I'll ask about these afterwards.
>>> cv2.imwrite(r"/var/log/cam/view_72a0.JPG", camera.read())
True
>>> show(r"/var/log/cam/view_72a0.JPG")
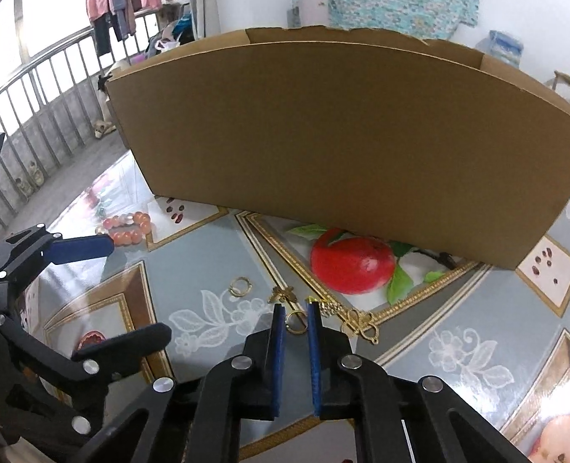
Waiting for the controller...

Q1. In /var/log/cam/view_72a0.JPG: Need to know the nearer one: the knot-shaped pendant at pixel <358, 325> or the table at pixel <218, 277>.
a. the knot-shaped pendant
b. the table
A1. a

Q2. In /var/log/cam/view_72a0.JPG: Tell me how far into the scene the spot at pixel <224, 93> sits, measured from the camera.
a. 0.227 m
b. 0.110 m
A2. b

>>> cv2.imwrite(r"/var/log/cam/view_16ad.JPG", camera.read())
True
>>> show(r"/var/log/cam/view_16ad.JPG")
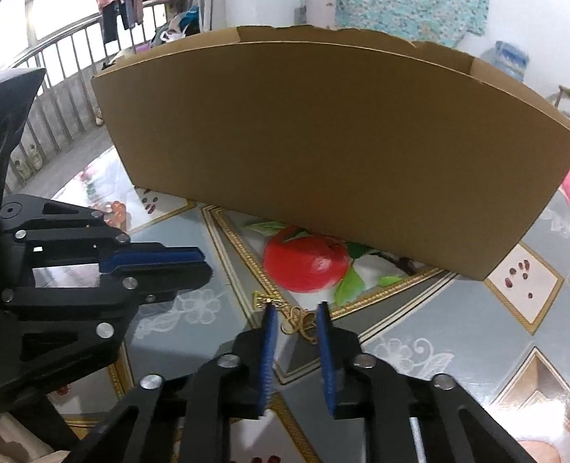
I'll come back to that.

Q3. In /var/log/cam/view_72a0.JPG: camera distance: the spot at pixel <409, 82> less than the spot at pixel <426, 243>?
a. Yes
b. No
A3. a

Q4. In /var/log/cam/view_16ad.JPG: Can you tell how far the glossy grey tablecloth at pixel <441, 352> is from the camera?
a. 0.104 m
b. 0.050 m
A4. a

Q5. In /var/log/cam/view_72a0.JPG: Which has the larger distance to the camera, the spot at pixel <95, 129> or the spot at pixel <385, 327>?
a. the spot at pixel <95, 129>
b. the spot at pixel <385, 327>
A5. a

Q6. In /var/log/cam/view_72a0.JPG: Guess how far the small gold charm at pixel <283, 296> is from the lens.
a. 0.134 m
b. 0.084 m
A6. a

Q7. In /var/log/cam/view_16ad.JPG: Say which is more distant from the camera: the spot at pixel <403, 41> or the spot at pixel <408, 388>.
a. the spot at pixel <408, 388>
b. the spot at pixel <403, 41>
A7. b

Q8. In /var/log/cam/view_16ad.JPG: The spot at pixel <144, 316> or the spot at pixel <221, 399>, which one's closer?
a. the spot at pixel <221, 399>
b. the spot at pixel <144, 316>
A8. a

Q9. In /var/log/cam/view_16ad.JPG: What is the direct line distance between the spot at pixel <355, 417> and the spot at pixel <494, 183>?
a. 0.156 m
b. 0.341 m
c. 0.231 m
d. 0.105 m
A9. d

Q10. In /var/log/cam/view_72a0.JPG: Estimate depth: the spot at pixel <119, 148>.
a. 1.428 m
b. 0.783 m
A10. a

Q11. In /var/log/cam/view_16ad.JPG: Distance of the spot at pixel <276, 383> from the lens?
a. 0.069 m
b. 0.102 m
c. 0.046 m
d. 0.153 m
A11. b

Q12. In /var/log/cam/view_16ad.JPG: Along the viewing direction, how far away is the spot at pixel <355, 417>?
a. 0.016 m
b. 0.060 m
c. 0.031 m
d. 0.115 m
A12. b

